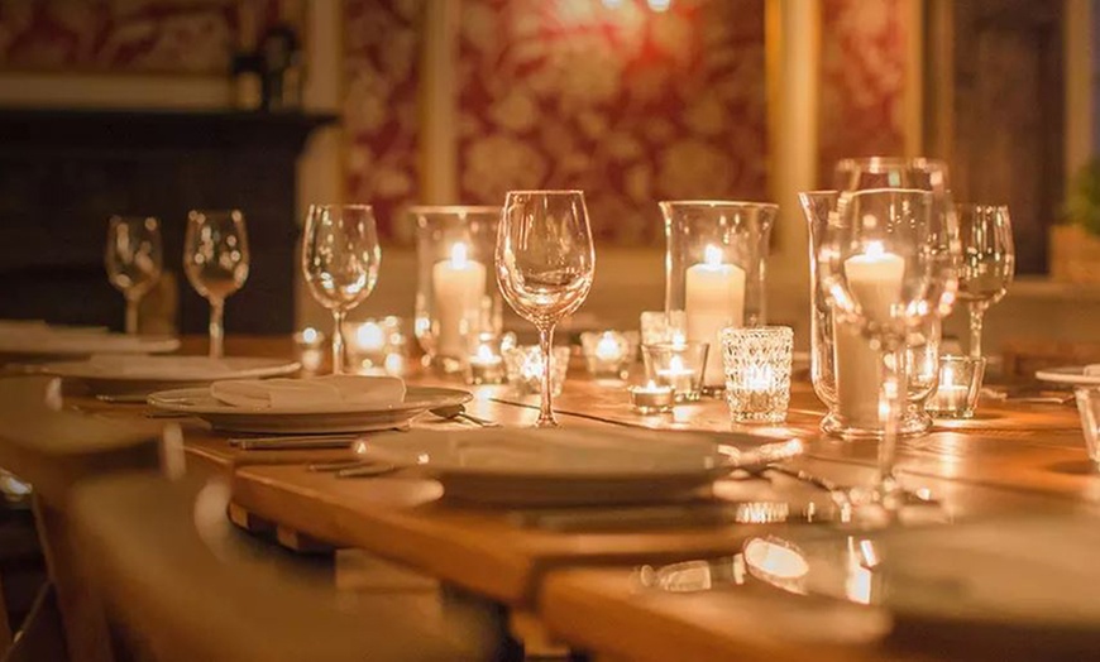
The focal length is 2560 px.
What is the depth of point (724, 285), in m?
2.575
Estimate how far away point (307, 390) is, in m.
2.189
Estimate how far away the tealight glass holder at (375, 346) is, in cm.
297.6
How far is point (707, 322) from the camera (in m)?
2.573
